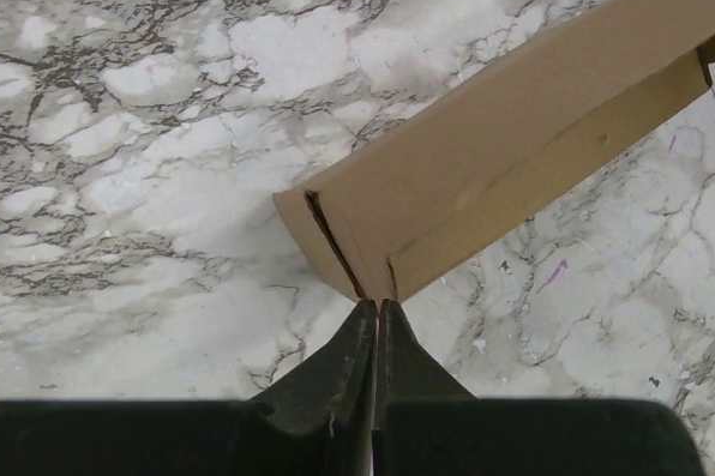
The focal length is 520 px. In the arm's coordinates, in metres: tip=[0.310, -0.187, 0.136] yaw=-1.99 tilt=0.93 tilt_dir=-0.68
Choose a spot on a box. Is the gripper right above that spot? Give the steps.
Box: at (394, 215)
Spot straight below the gripper: (310, 285)
Offset right in the picture ≈ 0.003 m
Offset up in the picture ≈ 0.027 m
Picture right, in the arm's axes = (cos(yaw), sin(yaw)) = (cos(-1.99), sin(-1.99)) = (-0.407, -0.913)
Picture up, in the arm's axes = (-sin(yaw), cos(yaw)) = (0.913, -0.407)
Move = offset right × picture right + offset up × picture up = 0.003 × (-0.407, -0.913) + 0.027 × (0.913, -0.407) = (0.023, -0.014) m
New position = tip + move = (0.310, -0.187) + (0.023, -0.014) = (0.333, -0.201) m
Length of the move = √(0.023² + (-0.014)²) = 0.027 m
Lined up (within 0.02 m)? 0.027 ≥ 0.02, so no
